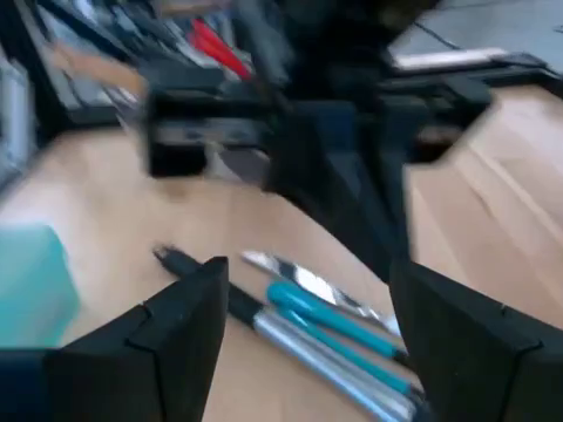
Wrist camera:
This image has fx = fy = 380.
At what distance from the camera does the point at (389, 329) appear?
A: 8.9 centimeters
B: 25.0 centimeters
C: 5.3 centimeters
D: 14.9 centimeters
-> B
I'm trying to figure out if the point at (366, 368) or the point at (202, 130) is closer to the camera. Which?
A: the point at (202, 130)
B: the point at (366, 368)
-> A
Depth to the point at (279, 79), please.
A: 16.5 centimeters
B: 9.4 centimeters
-> A
Give me the range from the camera to the point at (41, 79).
A: 25.4 centimeters
B: 53.3 centimeters
C: 12.1 centimeters
-> B
Need depth of the point at (493, 245) from the camera.
A: 30.3 centimeters
B: 10.3 centimeters
C: 17.7 centimeters
-> A
